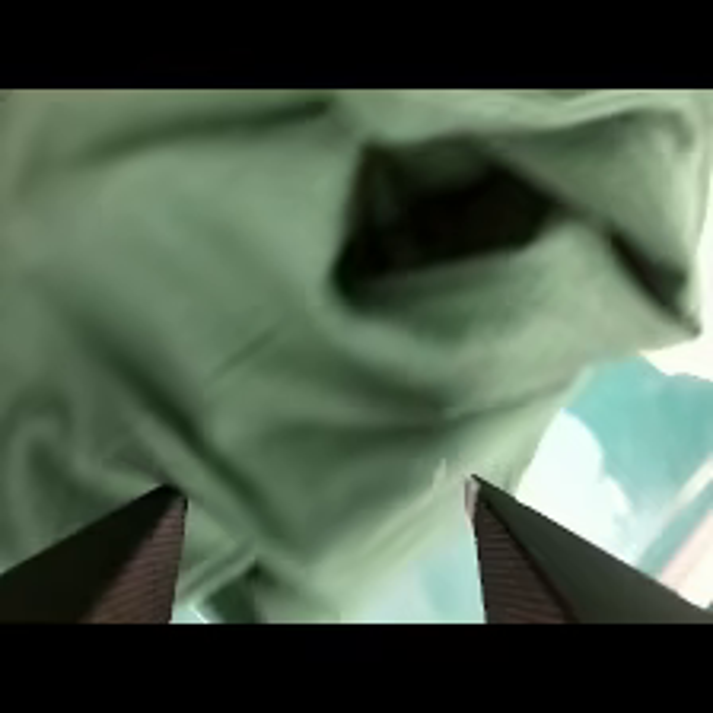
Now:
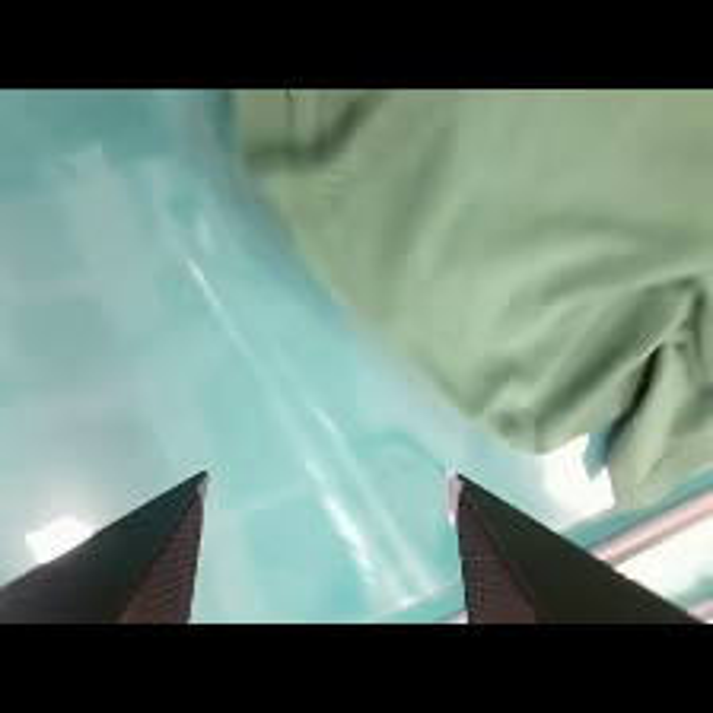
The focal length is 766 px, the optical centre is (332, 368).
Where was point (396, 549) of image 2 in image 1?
out of view
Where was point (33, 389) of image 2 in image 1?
out of view
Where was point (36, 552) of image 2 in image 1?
out of view
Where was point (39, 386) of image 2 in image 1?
out of view
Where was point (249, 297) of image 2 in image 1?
out of view
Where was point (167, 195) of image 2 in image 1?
out of view
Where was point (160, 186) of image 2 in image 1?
out of view
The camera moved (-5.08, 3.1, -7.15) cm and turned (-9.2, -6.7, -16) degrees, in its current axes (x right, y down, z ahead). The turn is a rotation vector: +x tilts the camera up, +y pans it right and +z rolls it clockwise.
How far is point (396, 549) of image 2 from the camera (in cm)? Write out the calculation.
In image 1: out of view, so can't triangulate
Depth ≈ 38.6 cm
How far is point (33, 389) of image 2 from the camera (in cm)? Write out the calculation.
In image 1: out of view, so can't triangulate
Depth ≈ 26.2 cm
